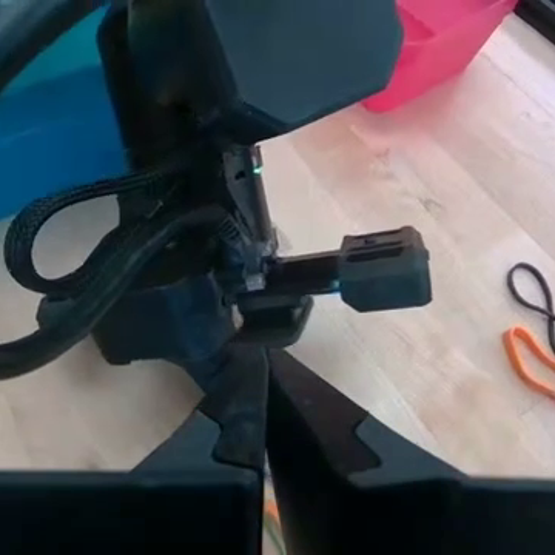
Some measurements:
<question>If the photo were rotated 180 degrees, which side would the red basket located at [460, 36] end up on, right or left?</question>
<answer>Left.</answer>
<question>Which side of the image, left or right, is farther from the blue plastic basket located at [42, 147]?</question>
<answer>Right.</answer>
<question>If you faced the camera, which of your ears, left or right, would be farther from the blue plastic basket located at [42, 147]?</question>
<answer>Left.</answer>
